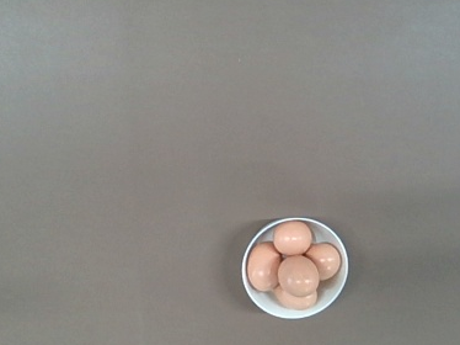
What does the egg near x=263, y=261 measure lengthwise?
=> Approximately 5.5 centimetres
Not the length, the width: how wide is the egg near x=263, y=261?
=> Approximately 3.4 centimetres
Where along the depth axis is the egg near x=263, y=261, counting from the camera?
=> Approximately 52.8 centimetres
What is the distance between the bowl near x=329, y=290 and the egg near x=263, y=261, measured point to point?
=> Approximately 8.3 centimetres
